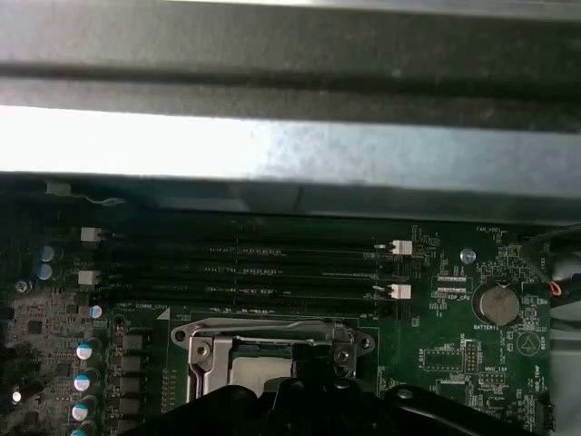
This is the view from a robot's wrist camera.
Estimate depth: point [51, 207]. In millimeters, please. 185 mm.
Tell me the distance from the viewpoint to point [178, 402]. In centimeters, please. 18.0 cm.
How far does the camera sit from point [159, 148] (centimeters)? 3.8 cm.
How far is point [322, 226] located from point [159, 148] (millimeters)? 152 mm.
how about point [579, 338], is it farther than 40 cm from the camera No.
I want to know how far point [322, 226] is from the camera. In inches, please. 7.3 in.
